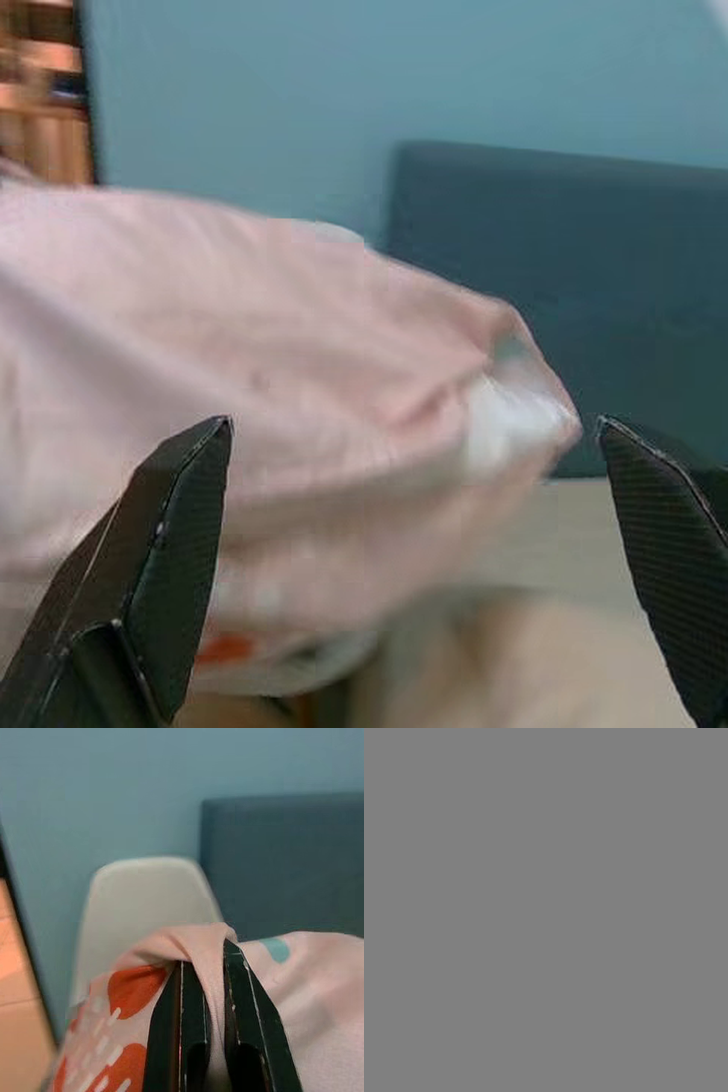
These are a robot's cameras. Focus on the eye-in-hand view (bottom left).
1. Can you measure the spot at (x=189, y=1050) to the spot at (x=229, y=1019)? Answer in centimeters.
roughly 1.3 centimeters
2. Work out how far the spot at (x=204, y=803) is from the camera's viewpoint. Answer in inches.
roughly 26.1 inches
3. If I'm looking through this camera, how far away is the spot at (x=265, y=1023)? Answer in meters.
roughly 0.070 meters
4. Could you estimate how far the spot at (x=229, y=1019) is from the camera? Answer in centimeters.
roughly 7.5 centimeters
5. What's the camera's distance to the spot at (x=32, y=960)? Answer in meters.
roughly 0.668 meters
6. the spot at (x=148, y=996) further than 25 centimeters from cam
no
